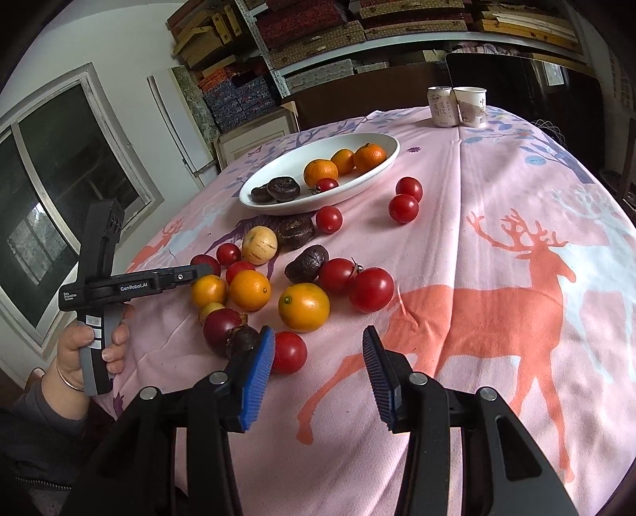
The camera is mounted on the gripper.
Prompt: If you rotated the image a half turn, which side of the paper cup near <471, 99> would the orange near <303, 305> be on, left or right?
1. right
2. left
Response: 1.

Prompt: With the camera looking straight north, which compass direction, east or west, leads from the paper cup near <471, 99> toward the orange near <303, 305>?
1. west
2. east
Response: 1.

Prompt: Starting at the camera, which would the arm touch after the shorter straight move, the orange near <303, 305> or the paper cup near <471, 99>?
1. the orange
2. the paper cup
Response: 1.

